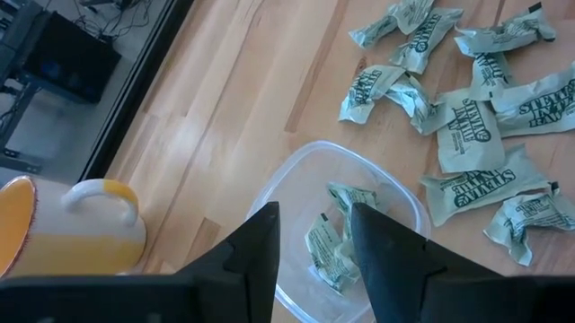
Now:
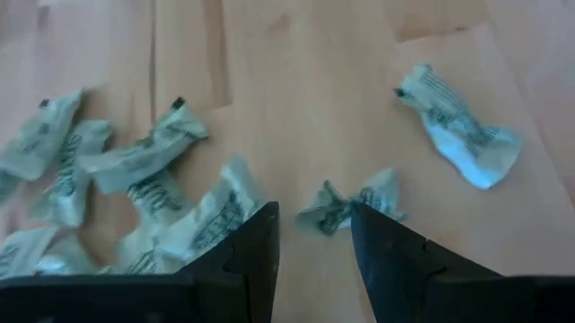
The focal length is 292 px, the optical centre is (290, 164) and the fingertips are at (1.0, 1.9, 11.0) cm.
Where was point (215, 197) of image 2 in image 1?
[559, 78]
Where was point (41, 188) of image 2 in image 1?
[395, 45]
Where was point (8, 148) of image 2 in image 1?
[397, 10]
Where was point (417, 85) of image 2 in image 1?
out of view
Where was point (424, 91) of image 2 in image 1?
out of view
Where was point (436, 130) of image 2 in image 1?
out of view
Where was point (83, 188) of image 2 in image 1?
[429, 51]
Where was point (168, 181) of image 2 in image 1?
[502, 62]
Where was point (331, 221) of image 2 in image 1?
out of view
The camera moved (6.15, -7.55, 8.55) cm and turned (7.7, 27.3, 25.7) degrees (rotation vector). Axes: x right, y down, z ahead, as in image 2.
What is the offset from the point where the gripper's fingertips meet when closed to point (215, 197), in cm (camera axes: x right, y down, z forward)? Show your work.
Same point in image 1: (559, 78)
Lens distortion: small
Without the rotation = (559, 78) rotated by (-7.7, -27.3, -25.7) degrees = (331, 78)
Shift in y = 78 - 197 = -119 px
Pixels from centre = 78 - 164 = -86 px
Depth = (focal length × move down - pixels from centre × move ahead) / shift = (292 × (-7.55) - (-86) × 8.55) / (-119) = (-2204.6 - (-735.3)) / (-119) = -1469.3 / (-119) = 12.3 cm
Right of the camera = (x - centre x) × depth / focal length = (215 - 290) × 12.3 / 292 = -3.2 cm
Down from the camera = (y - centre y) × depth / focal length = (197 - 164) × 12.3 / 292 = 1.4 cm
From the fingertips = (right, down, depth) - fingertips = (-3.2, 1.4, 12.3) - (1.0, 1.9, 11.0) = (-4.2, -0.5, 1.3) cm
Between the fingers? maybe
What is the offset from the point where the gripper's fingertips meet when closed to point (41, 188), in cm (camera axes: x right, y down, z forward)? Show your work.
Same point in image 1: (395, 45)
Lens distortion: small
Without the rotation = (395, 45) rotated by (-7.7, -27.3, -25.7) degrees = (205, 88)
Shift in x = 205 - 41 = 164 px
Pixels from centre = 205 - 290 = -85 px
Depth = (focal length × move right - pixels from centre × move ahead) / shift = (292 × 6.15 - (-85) × 8.55) / 164 = (1795.8 - (-726.75)) / 164 = 2522.55 / 164 = 15.4 cm
Right of the camera ≈ -13.3 cm
Down from the camera ≈ 1.3 cm
From the fingertips = (right, down, depth) - fingertips = (-13.3, 1.3, 15.4) - (1.0, 1.9, 11.0) = (-14.3, -0.6, 4.4) cm
Between the fingers? no
